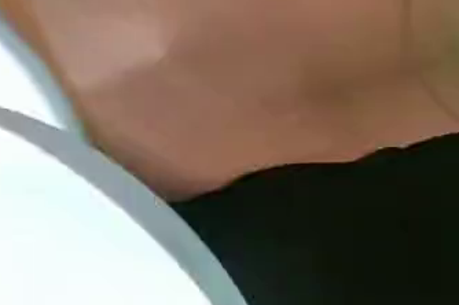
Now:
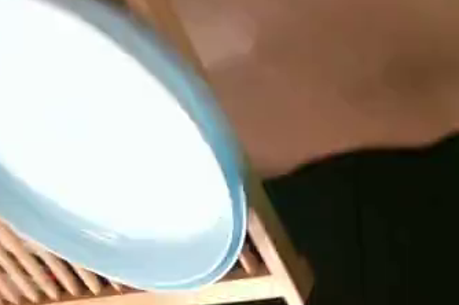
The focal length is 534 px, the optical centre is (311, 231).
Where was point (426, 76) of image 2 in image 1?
[338, 90]
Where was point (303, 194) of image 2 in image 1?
[232, 207]
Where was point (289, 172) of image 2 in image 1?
[222, 185]
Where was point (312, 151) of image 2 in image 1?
[239, 164]
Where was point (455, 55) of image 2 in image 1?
[362, 70]
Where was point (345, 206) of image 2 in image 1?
[272, 219]
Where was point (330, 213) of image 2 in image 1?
[258, 226]
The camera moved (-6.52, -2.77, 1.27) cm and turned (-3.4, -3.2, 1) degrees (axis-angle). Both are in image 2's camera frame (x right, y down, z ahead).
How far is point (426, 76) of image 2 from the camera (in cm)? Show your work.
Same point in image 1: (338, 90)
Lens distortion: small
With the camera's turn undone = (338, 90) rotated by (3.4, 3.2, -1) degrees = (366, 54)
Parallax in x = 366 - 426 = -60 px
Pixels from centre = 366 - 311 = 55 px
Depth = (focal length * move right - pixels from centre * move ahead) / parallax = (534 * (-6.52) - 55 * 1.27) / (-60) = (-3481.68 - 69.85) / (-60) = -3551.53 / (-60) = 59.2 cm
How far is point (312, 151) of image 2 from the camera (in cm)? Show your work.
Same point in image 1: (239, 164)
Lens distortion: small
With the camera's turn undone = (239, 164) rotated by (3.4, 3.2, -1) degrees = (267, 133)
Parallax in x = 267 - 312 = -45 px
Pixels from centre = 267 - 311 = -44 px
Depth = (focal length * move right - pixels from centre * move ahead) / parallax = (534 * (-6.52) - (-44) * 1.27) / (-45) = (-3481.68 - (-55.88)) / (-45) = -3425.8 / (-45) = 76.1 cm
